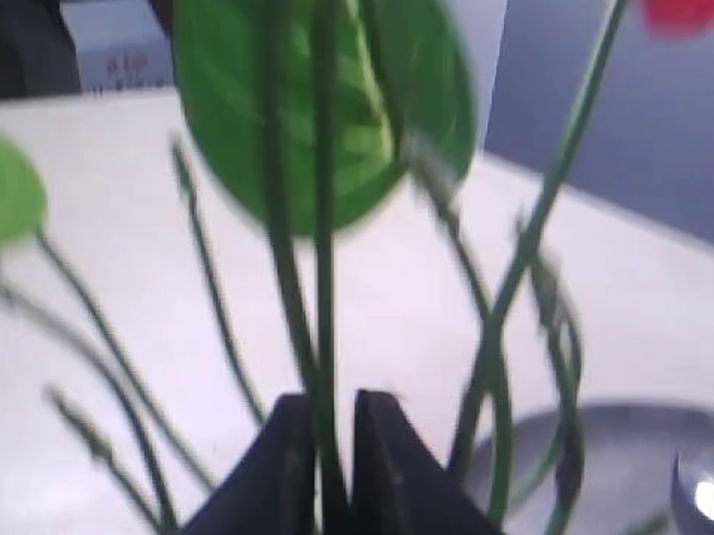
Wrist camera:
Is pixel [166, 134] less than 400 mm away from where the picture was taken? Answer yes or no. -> no
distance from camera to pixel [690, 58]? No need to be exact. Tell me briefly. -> The image puts pixel [690, 58] at a depth of 840 mm.
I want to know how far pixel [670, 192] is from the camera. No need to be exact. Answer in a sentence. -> The estimated depth of pixel [670, 192] from the camera is 907 mm.
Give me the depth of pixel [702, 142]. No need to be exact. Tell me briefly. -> Pixel [702, 142] is at a depth of 855 mm.
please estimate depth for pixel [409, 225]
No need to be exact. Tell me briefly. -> The distance from the camera to pixel [409, 225] is 559 mm.
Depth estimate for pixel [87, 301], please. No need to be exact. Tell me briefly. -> Pixel [87, 301] sits 428 mm from the camera.
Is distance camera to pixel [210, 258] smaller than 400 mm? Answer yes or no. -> no
